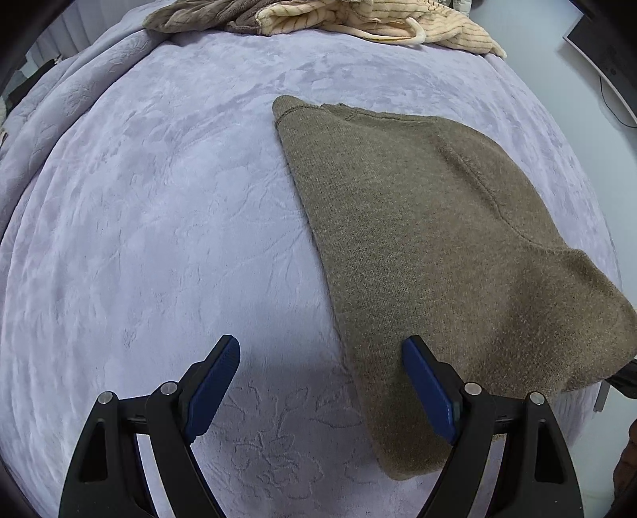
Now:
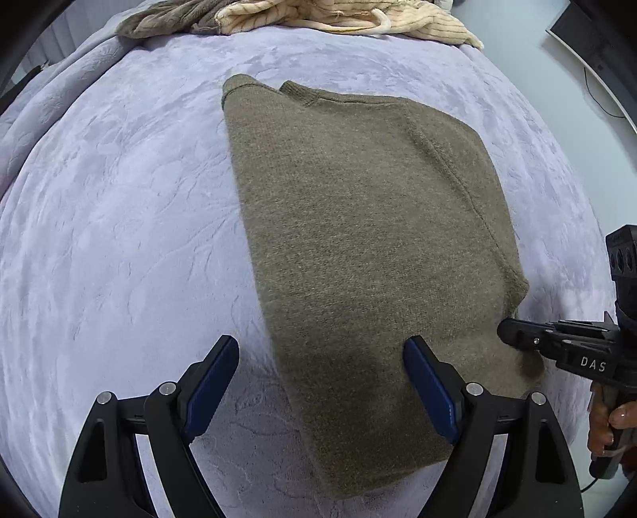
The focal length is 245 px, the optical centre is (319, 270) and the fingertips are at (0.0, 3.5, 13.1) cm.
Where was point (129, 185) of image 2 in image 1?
[188, 187]
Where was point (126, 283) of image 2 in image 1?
[195, 289]
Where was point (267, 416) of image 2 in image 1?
[344, 411]
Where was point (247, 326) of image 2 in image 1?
[329, 331]
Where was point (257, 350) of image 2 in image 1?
[338, 353]
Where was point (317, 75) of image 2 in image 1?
[370, 88]
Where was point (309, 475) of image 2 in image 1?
[376, 461]
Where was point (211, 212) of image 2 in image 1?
[287, 223]
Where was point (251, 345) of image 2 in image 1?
[333, 348]
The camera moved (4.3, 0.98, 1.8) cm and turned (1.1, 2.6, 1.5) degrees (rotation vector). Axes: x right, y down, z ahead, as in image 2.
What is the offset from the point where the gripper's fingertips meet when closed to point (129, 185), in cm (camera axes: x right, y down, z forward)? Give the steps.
Same point in image 1: (188, 187)
Lens distortion: too large to triangulate
Estimated depth ≈ 14.9 cm
Right of the camera ≈ -15.8 cm
Down from the camera ≈ -7.1 cm
Offset = (right, down, depth) - fingertips = (-15.8, -7.1, 14.9) - (0.0, 3.5, 13.1) = (-15.8, -10.6, 1.8) cm
Is that point where the fingertips would close? no
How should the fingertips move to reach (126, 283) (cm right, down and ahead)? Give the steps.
Same point in image 1: (195, 289)
Lens distortion: too large to triangulate
Estimated depth ≈ 13.2 cm
Right of the camera ≈ -13.5 cm
Down from the camera ≈ 0.8 cm
Offset = (right, down, depth) - fingertips = (-13.5, 0.8, 13.2) - (0.0, 3.5, 13.1) = (-13.5, -2.7, 0.1) cm
Is that point where the fingertips would close? no
